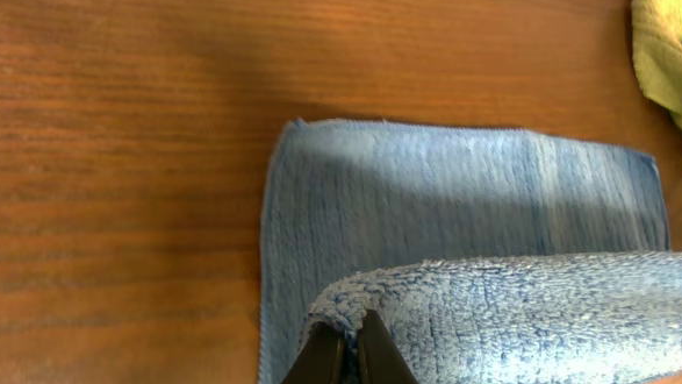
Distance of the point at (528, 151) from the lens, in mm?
254 mm.
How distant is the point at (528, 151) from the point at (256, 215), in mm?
188 mm.
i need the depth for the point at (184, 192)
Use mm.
166 mm.
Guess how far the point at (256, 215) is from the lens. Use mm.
175 mm.
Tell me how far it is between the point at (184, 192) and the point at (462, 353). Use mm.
141 mm.
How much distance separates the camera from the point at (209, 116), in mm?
178 mm.
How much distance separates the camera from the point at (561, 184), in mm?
260 mm.
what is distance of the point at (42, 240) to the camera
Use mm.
142 mm.
